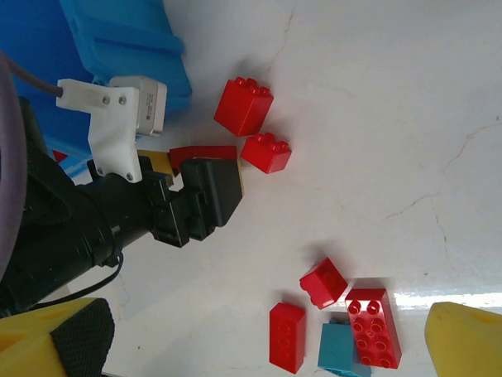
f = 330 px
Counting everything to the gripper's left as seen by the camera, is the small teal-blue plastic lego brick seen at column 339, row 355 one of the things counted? No.
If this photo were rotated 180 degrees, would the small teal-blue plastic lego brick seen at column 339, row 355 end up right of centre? No.
